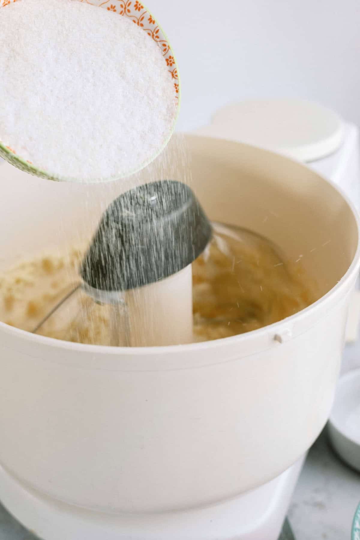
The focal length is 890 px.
How long is the white lid at (x=280, y=127) from one end to the other? Round it.
=> approximately 13 cm
Looking at this photo, what's the depth of the white lid at (x=280, y=127)? Round it.
=> approximately 83 cm
